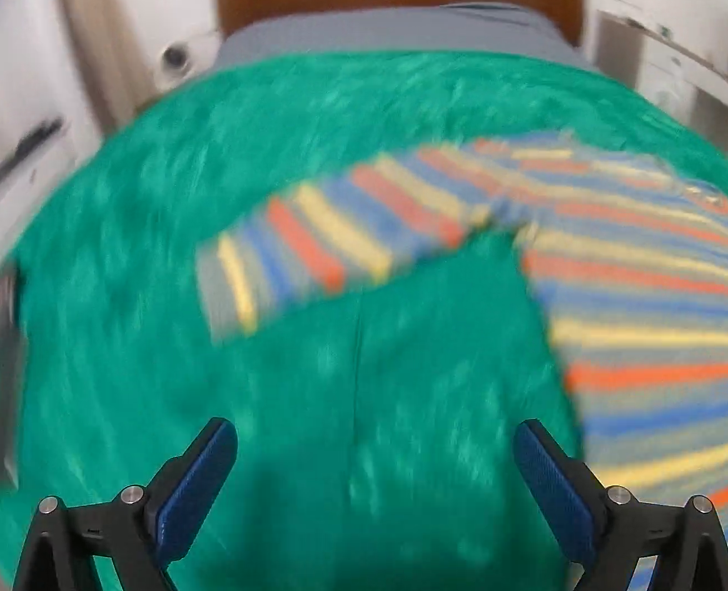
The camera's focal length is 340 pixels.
### 0.15 metres: is the green fuzzy blanket at pixel (155,234) farther than that from the camera? Return JSON.
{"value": true}

### distance camera the small long-sleeved shirt at pixel (656,311)
I need it in m. Return JSON.
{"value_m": 0.162}

### What's the distance to the point at (529,569) from the camera position? I need it in m. Return JSON.
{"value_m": 0.094}

